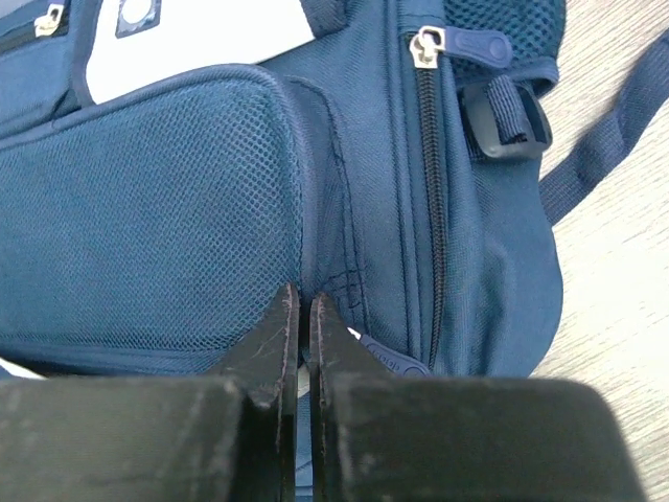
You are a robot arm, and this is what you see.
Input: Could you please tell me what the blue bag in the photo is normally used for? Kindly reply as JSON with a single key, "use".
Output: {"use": "carrying and storing belongings"}
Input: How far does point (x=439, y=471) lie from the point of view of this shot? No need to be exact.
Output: Relative to the camera, point (x=439, y=471) sits at a depth of 3 cm.
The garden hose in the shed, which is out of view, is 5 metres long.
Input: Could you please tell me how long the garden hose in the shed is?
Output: The garden hose in the shed is 5 metres long.
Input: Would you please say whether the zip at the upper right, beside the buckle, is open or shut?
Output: Shut
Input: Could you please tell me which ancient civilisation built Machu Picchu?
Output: Machu Picchu was built by the Inca civilisation.
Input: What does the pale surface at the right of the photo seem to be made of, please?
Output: Wood or wood-look material
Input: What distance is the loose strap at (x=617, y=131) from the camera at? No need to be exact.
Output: From the lens, the loose strap at (x=617, y=131) is about 25 cm away.
